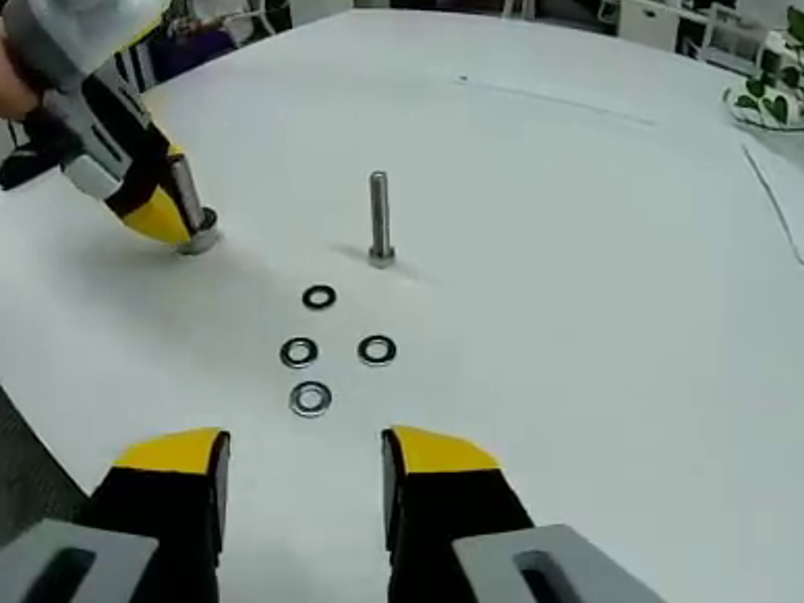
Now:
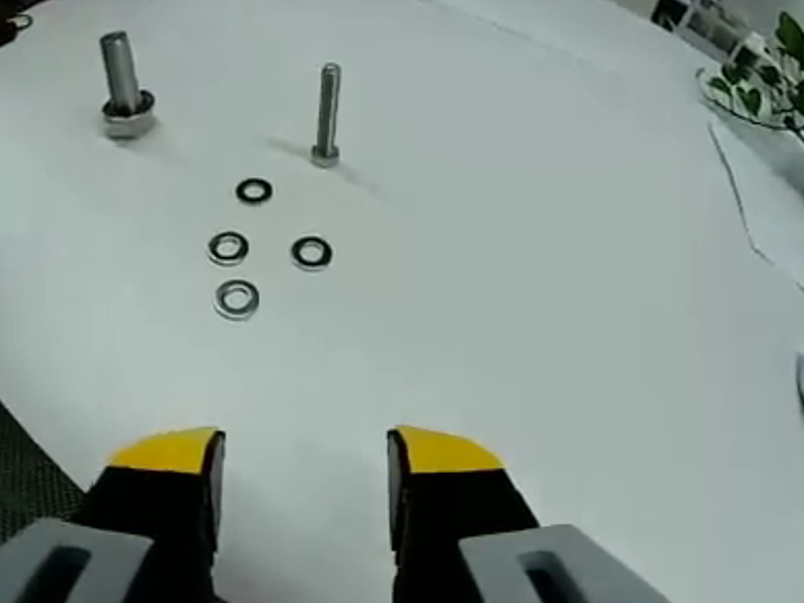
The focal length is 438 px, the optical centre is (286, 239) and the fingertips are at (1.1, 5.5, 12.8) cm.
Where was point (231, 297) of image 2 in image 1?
[305, 397]
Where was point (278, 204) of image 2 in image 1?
[342, 307]
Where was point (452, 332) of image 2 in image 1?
[515, 408]
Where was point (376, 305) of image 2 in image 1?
[441, 392]
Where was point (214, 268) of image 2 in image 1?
[287, 372]
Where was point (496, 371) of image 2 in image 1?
[557, 439]
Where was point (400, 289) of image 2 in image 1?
[464, 374]
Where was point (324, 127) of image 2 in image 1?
[378, 230]
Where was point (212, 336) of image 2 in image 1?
[289, 435]
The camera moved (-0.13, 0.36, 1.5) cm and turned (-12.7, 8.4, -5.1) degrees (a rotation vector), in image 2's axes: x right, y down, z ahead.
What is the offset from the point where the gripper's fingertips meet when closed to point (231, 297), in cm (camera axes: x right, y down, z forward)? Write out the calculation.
Match in image 1: (305, 397)
Lens distortion: small
Without the rotation = (305, 397) rotated by (12.7, -8.4, 5.1) degrees = (232, 293)
Shift in y = 293 - 297 = -4 px, too small to triangulate
Estimated depth ≈ 19.1 cm
Right of the camera = (x - centre x) · depth / focal length = (231 - 286) · 19.1 / 438 = -2.4 cm
Down from the camera = (y - centre y) · depth / focal length = (297 - 239) · 19.1 / 438 = 2.5 cm
Offset = (right, down, depth) - fingertips = (-2.4, 2.5, 19.1) - (1.1, 5.5, 12.8) = (-3.5, -3.0, 6.3) cm
Between the fingers? no
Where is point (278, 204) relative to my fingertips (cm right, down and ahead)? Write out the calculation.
Match in image 1: (342, 307)
Lens distortion: small
Without the rotation = (342, 307) rotated by (12.7, -8.4, 5.1) degrees = (275, 211)
Shift in y = 211 - 204 = 7 px, too small to triangulate
Estimated depth ≈ 22.9 cm
Right of the camera = (x - centre x) · depth / focal length = (278 - 286) · 22.9 / 438 = -0.4 cm
Down from the camera = (y - centre y) · depth / focal length = (204 - 239) · 22.9 / 438 = -1.8 cm
Offset = (right, down, depth) - fingertips = (-0.4, -1.8, 22.9) - (1.1, 5.5, 12.8) = (-1.5, -7.3, 10.1) cm
Between the fingers? no
